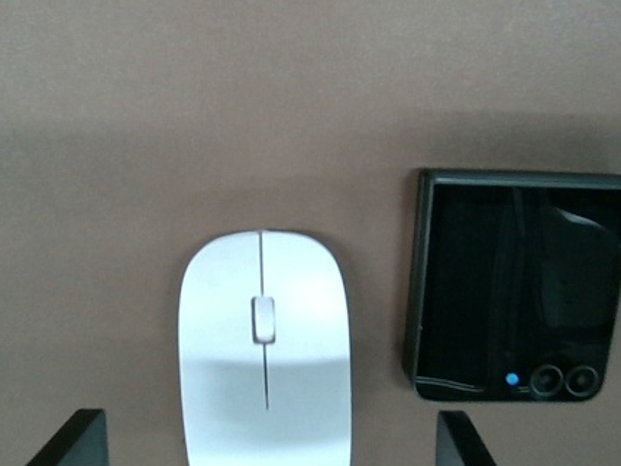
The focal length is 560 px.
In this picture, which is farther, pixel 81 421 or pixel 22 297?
pixel 22 297

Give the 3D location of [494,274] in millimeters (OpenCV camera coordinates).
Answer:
(63, 14, 192)

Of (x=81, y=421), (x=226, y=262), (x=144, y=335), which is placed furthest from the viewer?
(x=144, y=335)

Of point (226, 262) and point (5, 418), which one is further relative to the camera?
point (5, 418)

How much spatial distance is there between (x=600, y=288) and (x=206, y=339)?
0.136 meters

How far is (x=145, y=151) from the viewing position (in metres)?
0.188

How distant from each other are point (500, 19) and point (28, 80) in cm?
15.7

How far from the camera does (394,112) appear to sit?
19.1 centimetres

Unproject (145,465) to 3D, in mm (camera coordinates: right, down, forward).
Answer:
(-63, 89, 215)

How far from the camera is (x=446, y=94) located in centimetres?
19.0

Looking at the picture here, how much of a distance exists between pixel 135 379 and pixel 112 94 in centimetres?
10.2

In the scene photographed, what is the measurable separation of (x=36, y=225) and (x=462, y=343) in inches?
6.03

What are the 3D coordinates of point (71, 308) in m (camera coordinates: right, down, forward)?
(-0.085, 0.027, 0.199)

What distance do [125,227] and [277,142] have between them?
0.198ft

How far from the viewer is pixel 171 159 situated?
0.189 meters

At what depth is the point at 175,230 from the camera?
19.5cm

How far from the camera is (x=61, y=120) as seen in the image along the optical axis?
184mm

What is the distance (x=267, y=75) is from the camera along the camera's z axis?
18.5 cm

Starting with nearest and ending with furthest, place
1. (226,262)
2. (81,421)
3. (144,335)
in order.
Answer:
(81,421), (226,262), (144,335)

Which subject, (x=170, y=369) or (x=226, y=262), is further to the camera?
(x=170, y=369)

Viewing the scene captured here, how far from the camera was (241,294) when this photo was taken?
179 mm

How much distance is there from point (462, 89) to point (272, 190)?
7.3cm

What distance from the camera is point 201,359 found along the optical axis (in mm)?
182
